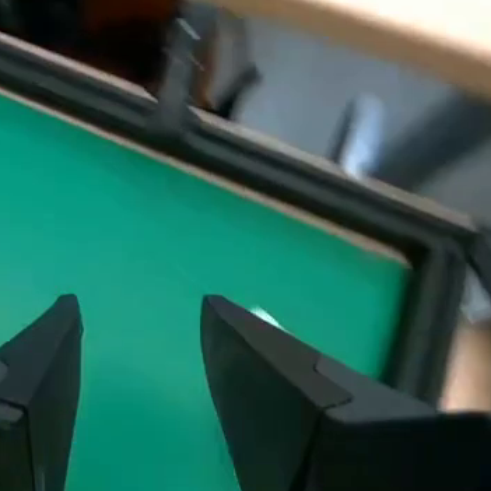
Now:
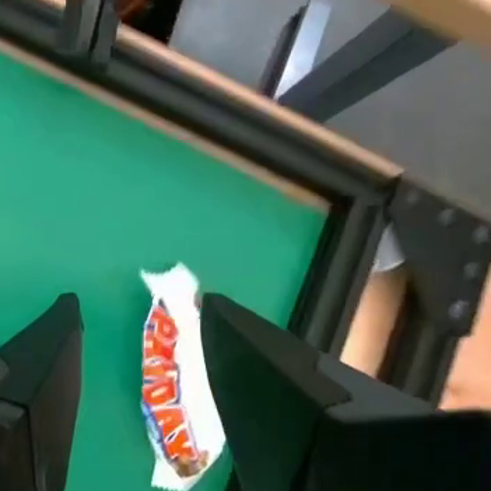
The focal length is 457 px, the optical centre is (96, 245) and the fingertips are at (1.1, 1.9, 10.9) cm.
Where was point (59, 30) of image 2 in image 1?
[149, 118]
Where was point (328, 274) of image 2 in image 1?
[414, 323]
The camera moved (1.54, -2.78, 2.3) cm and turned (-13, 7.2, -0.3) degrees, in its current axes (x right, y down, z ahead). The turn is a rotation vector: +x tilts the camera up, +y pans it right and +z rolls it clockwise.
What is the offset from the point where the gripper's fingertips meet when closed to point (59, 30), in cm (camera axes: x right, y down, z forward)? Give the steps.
Match in image 1: (149, 118)
Lens distortion: small
Without the rotation = (149, 118) rotated by (13, -7.2, 0.3) degrees = (94, -2)
Shift in x = 94 - 59 = 35 px
Pixels from centre = 94 - 96 = -2 px
Depth = (focal length * move right - pixels from centre * move ahead) / shift = (457 * 1.54 - (-2) * 2.3) / 35 = (703.78 - (-4.6)) / 35 = 708.38 / 35 = 20.2 cm
Right of the camera = (x - centre x) * depth / focal length = (59 - 96) * 20.2 / 457 = -1.6 cm
Down from the camera = (y - centre y) * depth / focal length = (30 - 245) * 20.2 / 457 = -9.5 cm
Offset = (right, down, depth) - fingertips = (-1.6, -9.5, 20.2) - (1.1, 1.9, 10.9) = (-2.7, -11.4, 9.3) cm
Between the fingers? no
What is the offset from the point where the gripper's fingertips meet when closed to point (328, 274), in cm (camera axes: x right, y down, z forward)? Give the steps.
Match in image 1: (414, 323)
Lens distortion: small
Without the rotation = (414, 323) rotated by (13, -7.2, 0.3) degrees = (332, 218)
Shift in y = 218 - 274 = -56 px
Pixels from centre = 218 - 245 = -27 px
Depth = (focal length * move down - pixels from centre * move ahead) / shift = (457 * (-2.78) - (-27) * 2.3) / (-56) = (-1270.46 - (-62.1)) / (-56) = -1208.36 / (-56) = 21.6 cm
Right of the camera = (x - centre x) * depth / focal length = (328 - 96) * 21.6 / 457 = 11.0 cm
Down from the camera = (y - centre y) * depth / focal length = (274 - 245) * 21.6 / 457 = 1.4 cm
Offset = (right, down, depth) - fingertips = (11.0, 1.4, 21.6) - (1.1, 1.9, 10.9) = (9.9, -0.5, 10.7) cm
Between the fingers? no
